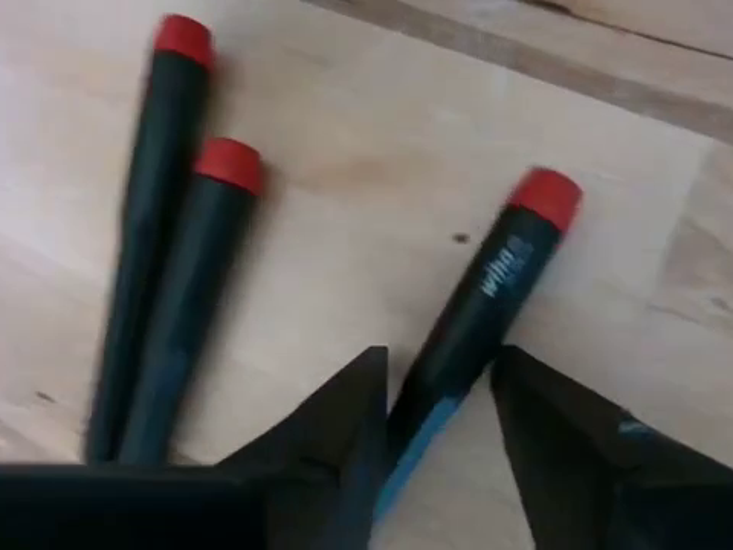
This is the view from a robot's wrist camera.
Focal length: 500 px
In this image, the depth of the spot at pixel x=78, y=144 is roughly 4.8 in.
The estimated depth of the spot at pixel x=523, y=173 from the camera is 3.7 in.
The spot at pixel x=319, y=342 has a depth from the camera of 4.0 in.
